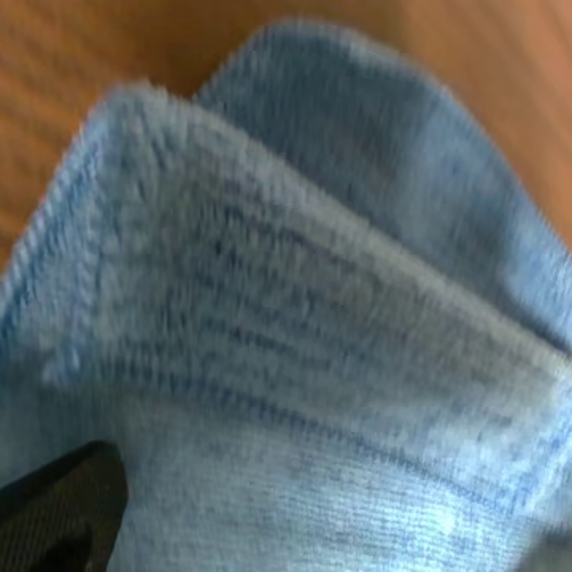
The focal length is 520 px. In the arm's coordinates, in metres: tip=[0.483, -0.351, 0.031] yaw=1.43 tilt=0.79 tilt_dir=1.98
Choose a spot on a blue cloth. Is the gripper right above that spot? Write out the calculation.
Blue cloth: pixel (293, 310)
Going straight down, the gripper lands at: (275, 432)
Gap right in the image ≈ 0.002 m
Gap up in the image ≈ 0.028 m
Image right, in the arm's axes = (cos(yaw), sin(yaw)) = (cos(1.43), sin(1.43)) = (0.140, 0.990)
Image up, in the arm's axes = (-sin(yaw), cos(yaw)) = (-0.990, 0.140)
Move = gap right × image right + gap up × image up = 0.002 × (0.140, 0.990) + 0.028 × (-0.990, 0.140) = (-0.027, 0.006) m
New position = tip + move = (0.483, -0.351) + (-0.027, 0.006) = (0.456, -0.345) m
Length of the move = √((-0.027)² + 0.006²) = 0.028 m
Lined up (within 0.02 m)? 0.028 ≥ 0.02, so no
